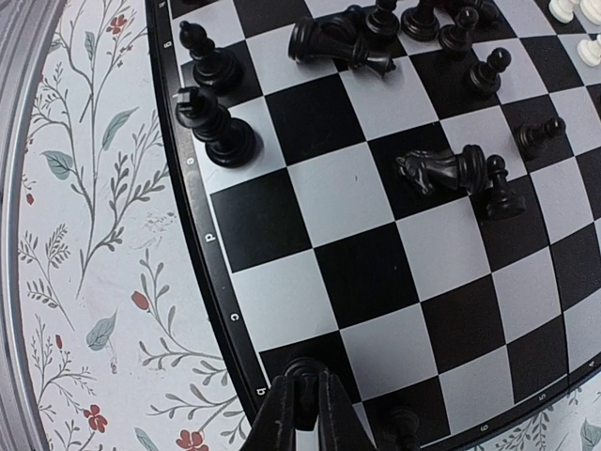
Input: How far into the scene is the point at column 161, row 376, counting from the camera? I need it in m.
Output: I'd say 0.133 m.
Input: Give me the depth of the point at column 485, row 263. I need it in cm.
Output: Roughly 10.9 cm.
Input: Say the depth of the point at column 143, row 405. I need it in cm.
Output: I'd estimate 13.2 cm.
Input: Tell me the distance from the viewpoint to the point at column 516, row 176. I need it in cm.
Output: Maybe 11.0 cm.
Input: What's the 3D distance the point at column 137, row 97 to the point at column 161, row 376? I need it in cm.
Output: Straight line: 14.2 cm.
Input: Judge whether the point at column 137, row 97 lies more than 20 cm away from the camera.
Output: no
